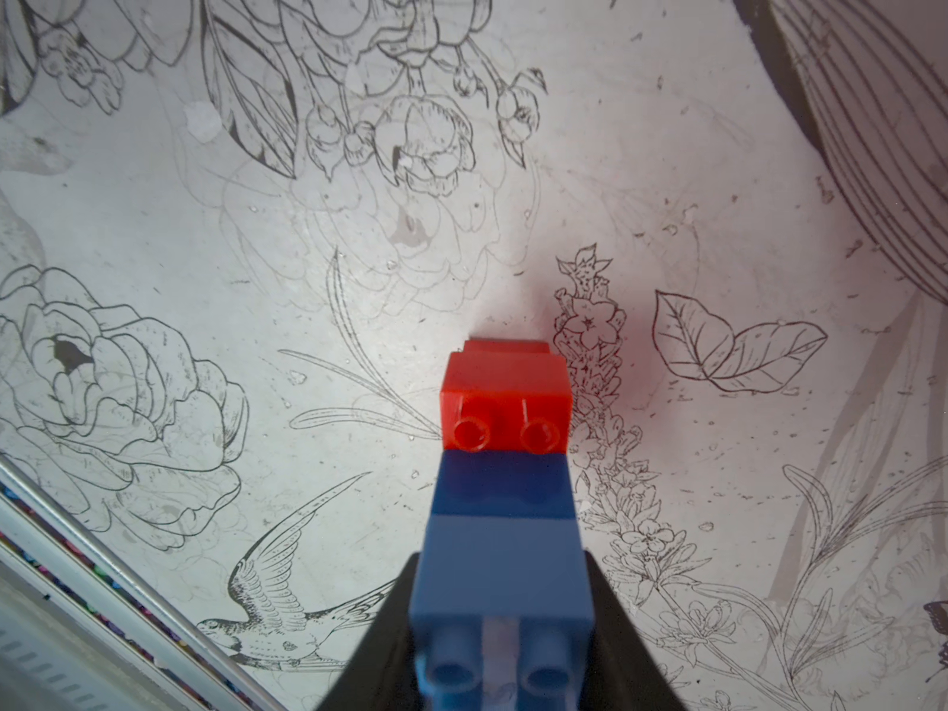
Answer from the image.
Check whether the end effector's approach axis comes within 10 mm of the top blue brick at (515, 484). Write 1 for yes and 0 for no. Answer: 0
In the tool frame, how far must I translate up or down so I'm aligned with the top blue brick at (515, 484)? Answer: up: 20 mm
